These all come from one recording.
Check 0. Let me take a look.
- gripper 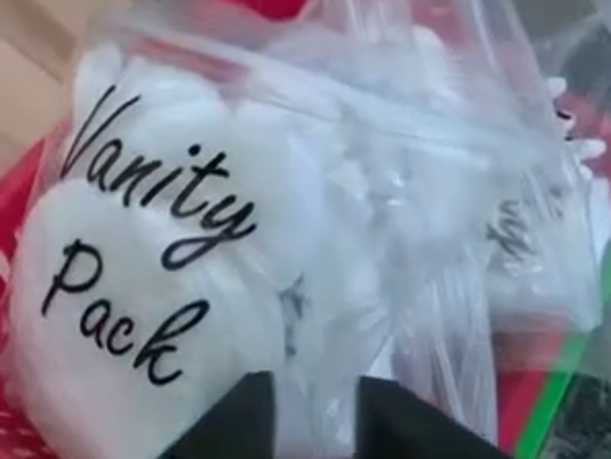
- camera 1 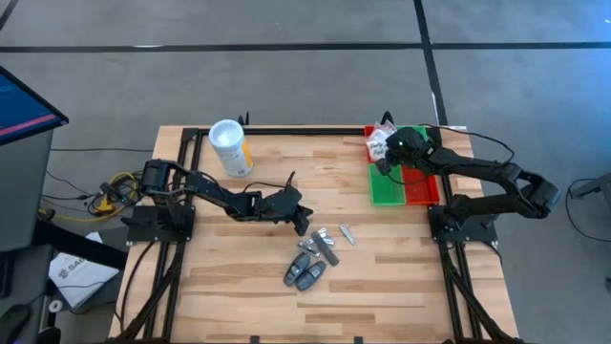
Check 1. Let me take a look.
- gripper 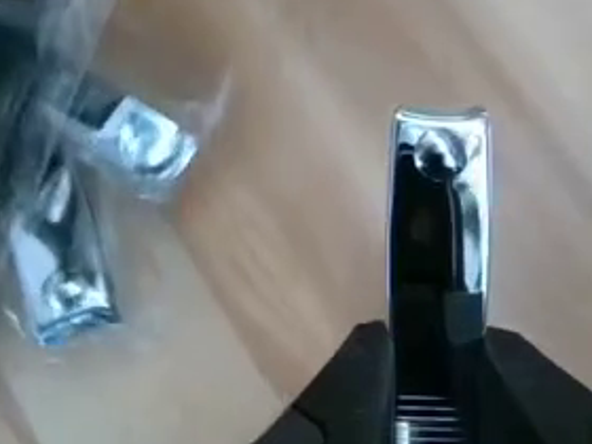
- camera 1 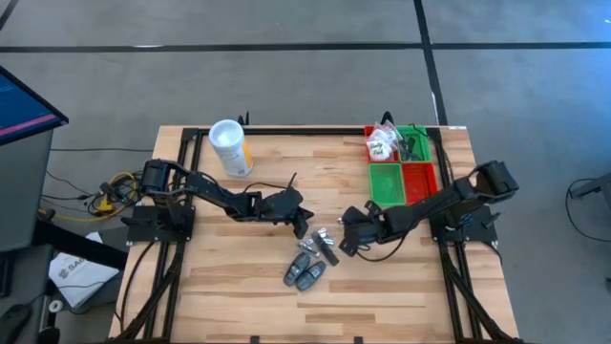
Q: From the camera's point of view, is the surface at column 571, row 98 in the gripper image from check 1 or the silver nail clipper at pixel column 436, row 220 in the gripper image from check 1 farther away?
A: The surface at column 571, row 98 in the gripper image from check 1 is the farther one.
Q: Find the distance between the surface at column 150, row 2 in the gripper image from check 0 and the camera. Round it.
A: That's 0.14 m.
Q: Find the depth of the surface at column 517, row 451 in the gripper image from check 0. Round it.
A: It's roughly 0.14 m from the lens.
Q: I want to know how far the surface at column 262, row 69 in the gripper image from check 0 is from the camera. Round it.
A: About 0.12 m from the camera.
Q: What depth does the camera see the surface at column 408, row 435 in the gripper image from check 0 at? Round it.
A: Its depth is about 0.08 m.
